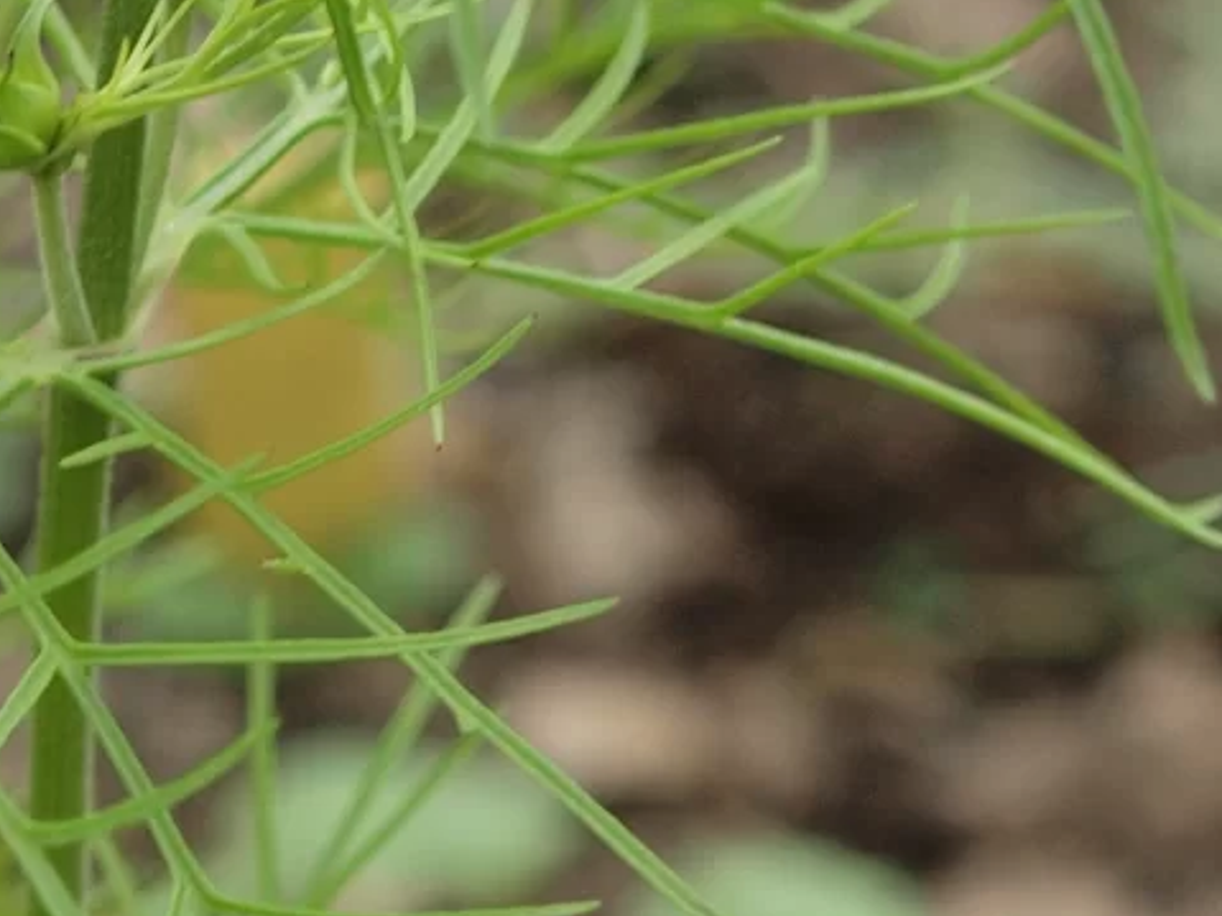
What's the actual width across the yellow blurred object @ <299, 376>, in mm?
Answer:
32 mm or so.
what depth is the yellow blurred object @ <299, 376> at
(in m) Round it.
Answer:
Roughly 0.69 m from the viewpoint.
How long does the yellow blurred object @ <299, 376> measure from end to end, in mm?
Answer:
My estimate is 48 mm.
